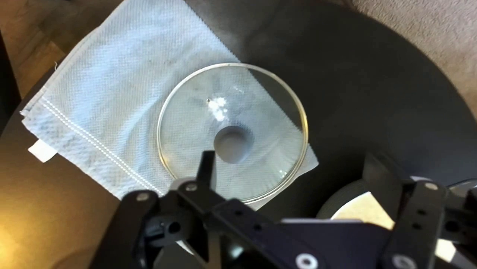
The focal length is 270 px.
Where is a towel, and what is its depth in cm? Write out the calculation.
Pixel: (91, 111)
Opposite edges: (80, 168), (200, 20)
Size in the image = sqrt((200 - 80)^2 + (168 - 20)^2) = 191 px
True size ≈ 33.6 cm
Distance from the camera = focal length * true size / size in the image = 270 * 33.6 / 191 = 47.5 cm
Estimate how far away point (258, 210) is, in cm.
53.8
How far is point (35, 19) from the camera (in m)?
1.155
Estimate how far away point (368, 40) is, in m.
0.452
